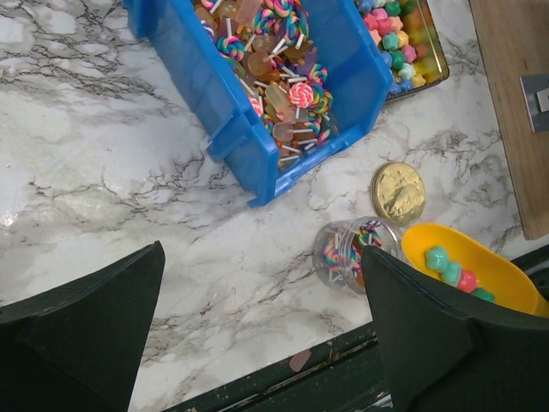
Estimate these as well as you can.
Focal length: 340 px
What's the distance to the jar at (352,253) from the camera position? Roughly is fine. -> 34 cm
how far is it the scoop at (467,270) to the round gold lid at (398,191)
Roughly is fine. -> 15 cm
What is the depth value of the scoop at (467,270)? Roughly is fine. -> 31 cm
Along the viewing direction, how far away is the round gold lid at (398,191)? Roughly is fine. -> 43 cm
Is the distance from the camera to point (372,302) smaller than the distance from the camera to point (45,154)? Write 1 for yes and 0 for no. -> 1
How distant is point (316,116) from the jar at (352,253)? Roughly is fine. -> 15 cm
